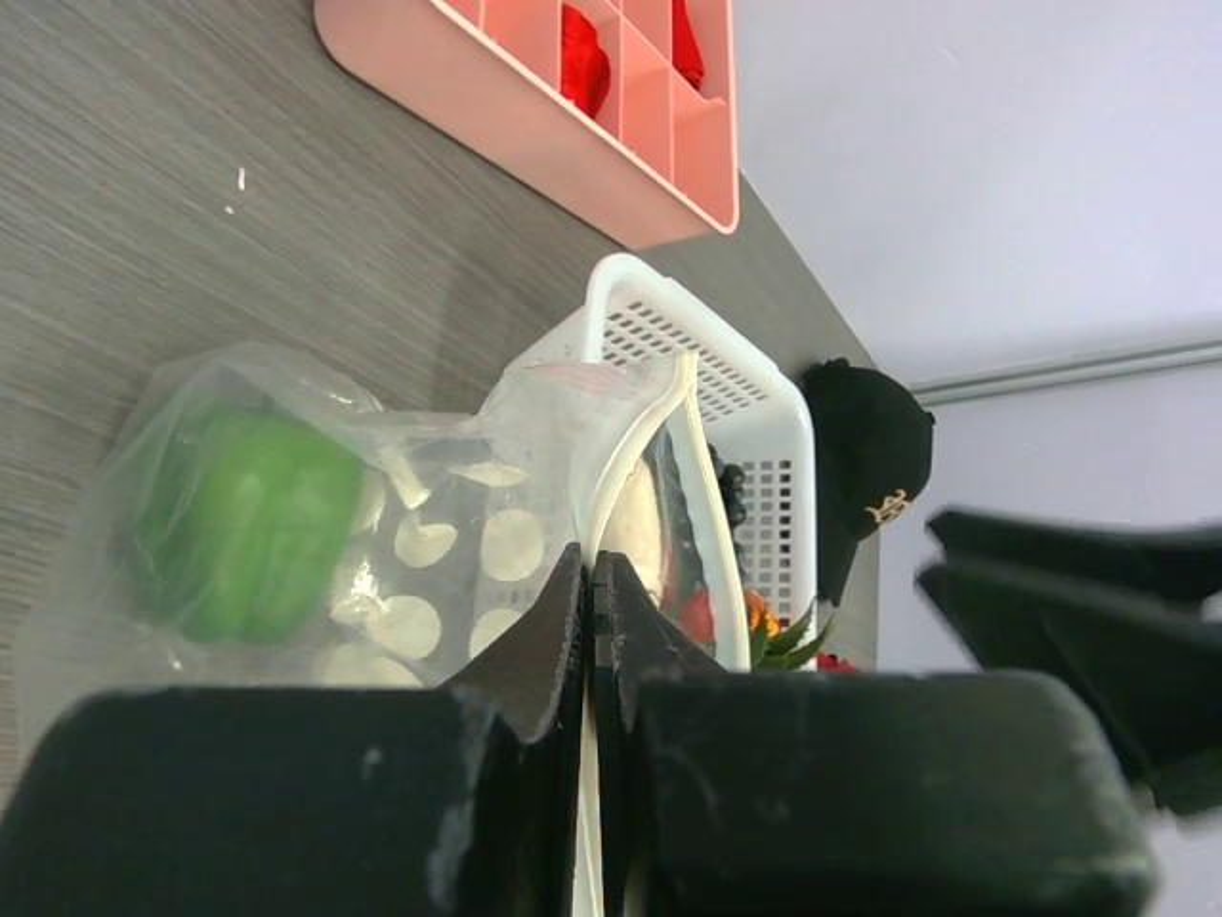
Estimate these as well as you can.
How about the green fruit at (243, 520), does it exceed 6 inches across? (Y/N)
N
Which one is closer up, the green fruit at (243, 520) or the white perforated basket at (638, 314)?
The green fruit
